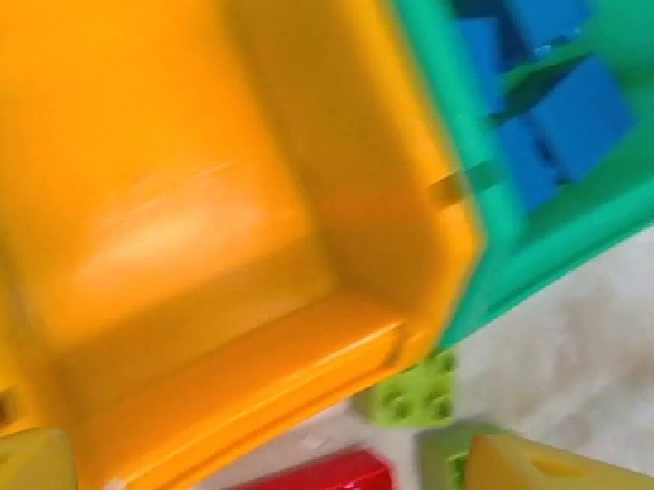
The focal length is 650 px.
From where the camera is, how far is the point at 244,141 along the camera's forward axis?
221 mm

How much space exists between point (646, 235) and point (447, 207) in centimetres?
17.3

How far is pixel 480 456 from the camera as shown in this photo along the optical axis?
0.092 meters

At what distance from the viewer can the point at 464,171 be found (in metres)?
0.164

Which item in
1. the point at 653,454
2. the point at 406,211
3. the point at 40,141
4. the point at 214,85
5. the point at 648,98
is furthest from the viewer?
the point at 653,454

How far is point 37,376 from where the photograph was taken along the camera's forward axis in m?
0.156

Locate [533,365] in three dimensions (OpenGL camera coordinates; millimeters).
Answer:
(84, -49, -276)

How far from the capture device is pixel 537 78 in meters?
0.246

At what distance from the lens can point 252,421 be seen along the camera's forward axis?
187 mm

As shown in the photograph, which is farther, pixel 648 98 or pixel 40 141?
pixel 648 98

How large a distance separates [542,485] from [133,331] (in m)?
0.157

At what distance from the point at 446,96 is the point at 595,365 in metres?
0.176

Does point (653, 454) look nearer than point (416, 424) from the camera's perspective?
No

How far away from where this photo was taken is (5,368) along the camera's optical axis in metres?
0.126

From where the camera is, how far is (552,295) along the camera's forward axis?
0.279m

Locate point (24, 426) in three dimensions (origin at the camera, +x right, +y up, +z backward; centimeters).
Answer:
(-6.1, -3.7, -12.7)

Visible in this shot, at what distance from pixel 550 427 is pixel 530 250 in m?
0.100
